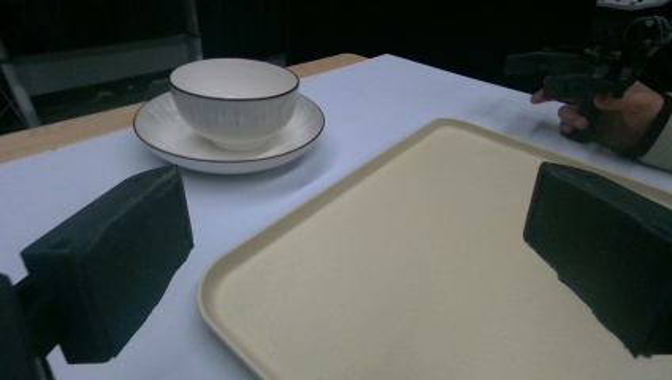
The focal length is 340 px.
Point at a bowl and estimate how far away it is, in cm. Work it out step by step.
Position in the image: (221, 113)
Edges: (176, 104), (295, 104)
Span in pixels = 295 − 176 = 119 px
Real span ≈ 9.9 cm
Distance = focal length × real span / span in pixels = 340 × 9.9 / 119 = 28.3 cm
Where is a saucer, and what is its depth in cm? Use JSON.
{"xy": [164, 132], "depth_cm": 33.3}
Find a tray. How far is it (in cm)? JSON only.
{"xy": [393, 285], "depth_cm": 22.4}
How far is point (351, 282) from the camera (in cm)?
22.2
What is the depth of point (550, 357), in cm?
19.3
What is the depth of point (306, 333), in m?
0.19
